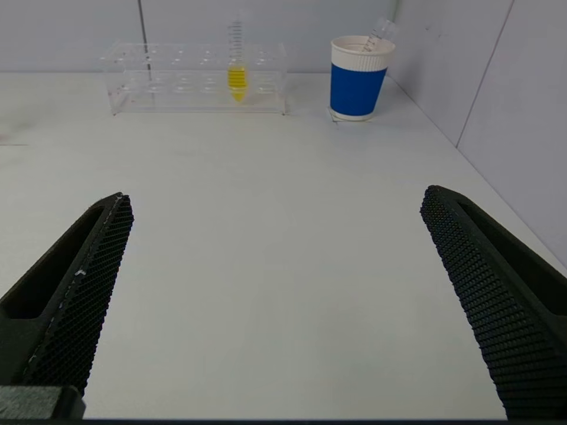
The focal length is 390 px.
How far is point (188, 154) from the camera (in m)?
0.434
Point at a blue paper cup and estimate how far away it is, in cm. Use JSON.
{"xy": [358, 66], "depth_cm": 45.7}
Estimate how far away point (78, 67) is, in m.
0.655
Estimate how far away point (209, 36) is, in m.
0.626
